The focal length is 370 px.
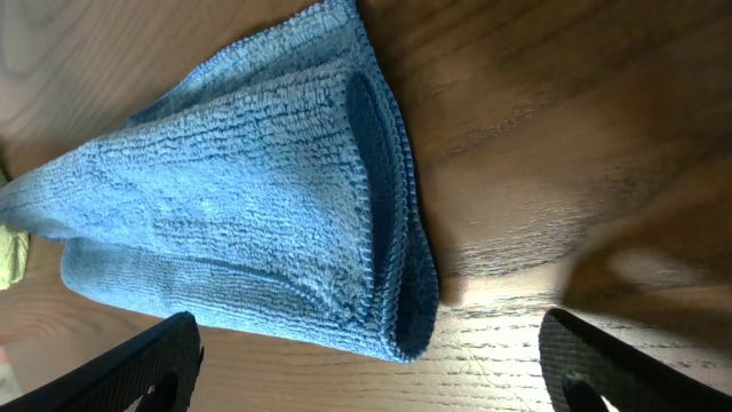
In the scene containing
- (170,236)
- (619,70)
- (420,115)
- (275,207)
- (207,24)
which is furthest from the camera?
(170,236)

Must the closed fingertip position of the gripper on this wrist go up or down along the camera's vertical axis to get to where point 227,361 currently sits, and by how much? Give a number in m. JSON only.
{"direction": "down", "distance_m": 0.058}

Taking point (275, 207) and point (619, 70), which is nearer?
point (619, 70)

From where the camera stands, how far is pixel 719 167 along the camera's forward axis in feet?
0.246

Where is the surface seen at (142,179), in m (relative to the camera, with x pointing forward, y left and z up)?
(0.164, 0.098, 0.011)

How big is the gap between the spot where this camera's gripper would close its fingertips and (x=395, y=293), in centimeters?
1.7

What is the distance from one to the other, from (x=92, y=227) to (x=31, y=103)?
0.530 feet

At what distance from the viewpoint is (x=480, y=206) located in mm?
106

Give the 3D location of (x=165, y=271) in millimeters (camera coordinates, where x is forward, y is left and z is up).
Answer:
(193, 103, -35)

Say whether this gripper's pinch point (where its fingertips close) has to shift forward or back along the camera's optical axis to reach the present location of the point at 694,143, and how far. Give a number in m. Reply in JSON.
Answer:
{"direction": "back", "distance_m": 0.018}

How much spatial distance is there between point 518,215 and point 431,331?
44 mm

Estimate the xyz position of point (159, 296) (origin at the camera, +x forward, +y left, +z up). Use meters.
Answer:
(0.192, 0.106, -0.048)

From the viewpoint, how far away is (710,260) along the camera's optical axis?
3.14 inches

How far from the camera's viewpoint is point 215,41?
15.3cm

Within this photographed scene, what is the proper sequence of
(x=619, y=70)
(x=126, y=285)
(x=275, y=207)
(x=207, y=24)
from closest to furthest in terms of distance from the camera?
(x=619, y=70)
(x=275, y=207)
(x=207, y=24)
(x=126, y=285)

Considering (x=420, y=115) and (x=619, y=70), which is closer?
(x=619, y=70)

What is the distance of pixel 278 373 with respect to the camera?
0.627ft

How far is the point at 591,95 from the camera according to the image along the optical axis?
0.277ft

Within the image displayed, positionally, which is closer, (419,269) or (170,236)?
(419,269)

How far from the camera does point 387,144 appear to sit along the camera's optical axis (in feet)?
0.361

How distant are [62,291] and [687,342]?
0.507m

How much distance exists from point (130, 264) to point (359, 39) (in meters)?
0.192

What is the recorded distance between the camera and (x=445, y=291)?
12.0cm

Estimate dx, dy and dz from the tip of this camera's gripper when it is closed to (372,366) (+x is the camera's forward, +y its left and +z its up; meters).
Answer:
(0.055, -0.004, -0.031)

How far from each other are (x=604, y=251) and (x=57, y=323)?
22.35 inches

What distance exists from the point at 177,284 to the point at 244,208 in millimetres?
72

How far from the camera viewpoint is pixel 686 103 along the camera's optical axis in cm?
7.6
